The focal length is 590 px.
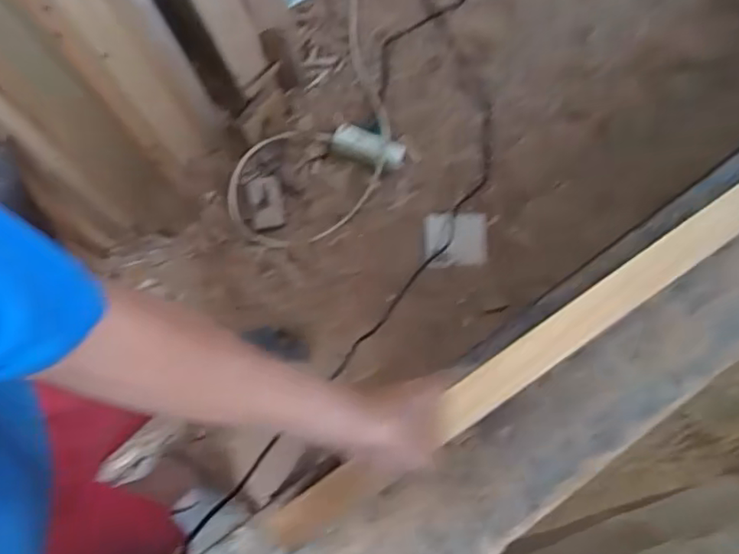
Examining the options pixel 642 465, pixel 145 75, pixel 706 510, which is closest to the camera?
pixel 706 510

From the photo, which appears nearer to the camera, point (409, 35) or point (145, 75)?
point (145, 75)

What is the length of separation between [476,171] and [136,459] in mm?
963

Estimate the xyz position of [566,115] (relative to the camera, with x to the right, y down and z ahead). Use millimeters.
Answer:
(473, -388, 1422)

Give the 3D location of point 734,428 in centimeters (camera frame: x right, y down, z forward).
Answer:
(65.0, 27.0, 105.3)

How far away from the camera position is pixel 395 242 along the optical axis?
1336 millimetres

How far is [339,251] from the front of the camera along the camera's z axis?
4.379 ft

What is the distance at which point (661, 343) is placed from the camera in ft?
2.161

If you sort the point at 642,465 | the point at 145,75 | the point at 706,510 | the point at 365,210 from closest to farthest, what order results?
1. the point at 706,510
2. the point at 642,465
3. the point at 145,75
4. the point at 365,210

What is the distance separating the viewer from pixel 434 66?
55.87 inches

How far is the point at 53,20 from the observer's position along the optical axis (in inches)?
40.05

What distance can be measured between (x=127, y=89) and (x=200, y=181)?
0.845 ft

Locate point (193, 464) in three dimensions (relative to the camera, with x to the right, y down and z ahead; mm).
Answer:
(-357, 382, 1205)

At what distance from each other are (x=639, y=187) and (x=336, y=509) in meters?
1.109

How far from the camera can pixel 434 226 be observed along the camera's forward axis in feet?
4.389

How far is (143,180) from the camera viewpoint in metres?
1.197

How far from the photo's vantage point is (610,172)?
137.2 cm

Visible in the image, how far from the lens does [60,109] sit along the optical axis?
3.431 feet

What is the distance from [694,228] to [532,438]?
10.57 inches

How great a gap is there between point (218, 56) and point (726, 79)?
1235 mm

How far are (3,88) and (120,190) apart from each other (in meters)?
0.278

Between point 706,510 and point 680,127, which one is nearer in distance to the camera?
point 706,510

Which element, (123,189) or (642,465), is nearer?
(642,465)
